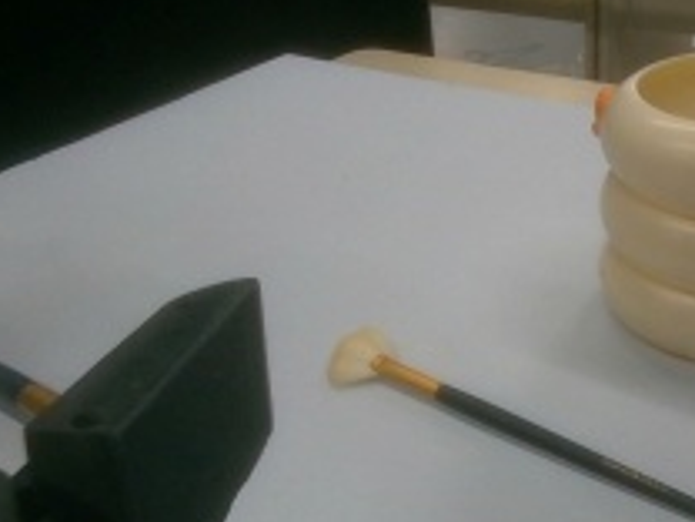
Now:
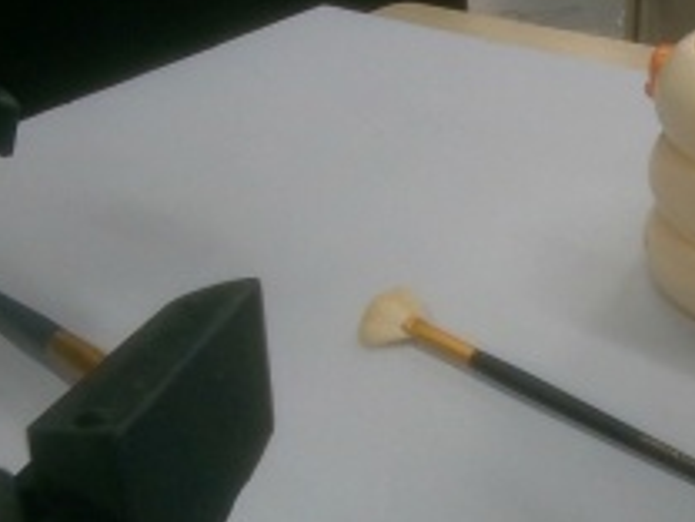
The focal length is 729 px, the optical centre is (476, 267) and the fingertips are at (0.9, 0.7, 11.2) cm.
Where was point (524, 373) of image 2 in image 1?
[488, 404]
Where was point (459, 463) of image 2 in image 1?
[429, 493]
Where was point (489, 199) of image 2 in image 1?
[453, 238]
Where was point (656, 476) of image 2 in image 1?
[618, 498]
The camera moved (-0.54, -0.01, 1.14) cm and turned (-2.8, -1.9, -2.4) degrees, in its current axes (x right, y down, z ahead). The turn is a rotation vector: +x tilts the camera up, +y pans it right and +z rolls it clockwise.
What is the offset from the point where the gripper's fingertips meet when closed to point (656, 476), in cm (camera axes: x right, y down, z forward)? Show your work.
In image 1: (618, 498)
Lens distortion: small
With the camera's turn undone = (618, 498) rotated by (2.8, 1.9, 2.4) degrees = (632, 467)
Disparity in x = 632 - 656 = -24 px
Pixels from centre = 632 - 476 = 156 px
Depth = (focal length * move right - pixels from centre * move ahead) / disparity = (729 * (-0.54) - 156 * 1.14) / (-24) = (-393.66 - 177.84) / (-24) = -571.5 / (-24) = 23.8 cm
Right of the camera = (x - centre x) * depth / focal length = (656 - 476) * 23.8 / 729 = 5.9 cm
Down from the camera = (y - centre y) * depth / focal length = (476 - 267) * 23.8 / 729 = 6.8 cm
Offset = (right, down, depth) - fingertips = (5.9, 6.8, 23.8) - (0.9, 0.7, 11.2) = (5.0, 6.1, 12.6) cm
If I closed now, would that point be between the fingertips? no
